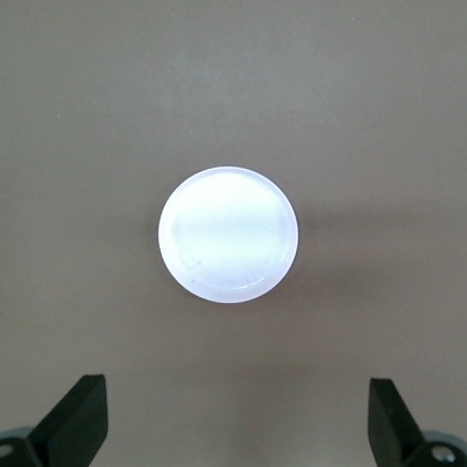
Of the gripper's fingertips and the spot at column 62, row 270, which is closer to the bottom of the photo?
the gripper's fingertips
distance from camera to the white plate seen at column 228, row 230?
23.9 inches
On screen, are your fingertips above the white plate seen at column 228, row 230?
no
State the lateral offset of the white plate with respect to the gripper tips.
1.7 inches to the left
